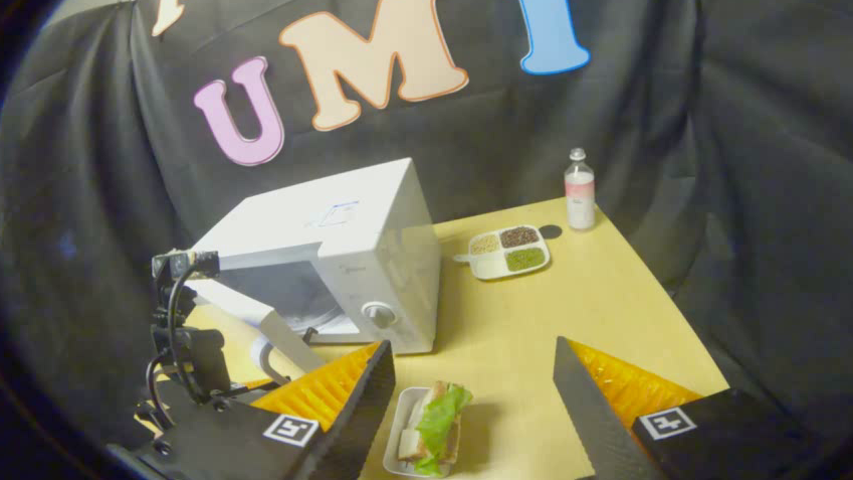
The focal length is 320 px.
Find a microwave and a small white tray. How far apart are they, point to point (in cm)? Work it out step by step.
Microwave: at (325, 243), depth ≈ 34.6 cm
Small white tray: at (490, 263), depth ≈ 58.8 cm
Offset across the image ≈ 21.7 cm
Depth offset = 58.8 - 34.6 = 24.2 cm
Distance = √(offset across the image² + depth offset²) = √(21.7² + 24.2²) = 32.5 cm
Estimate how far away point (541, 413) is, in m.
0.315
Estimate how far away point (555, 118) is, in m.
0.644
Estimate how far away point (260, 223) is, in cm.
44.5
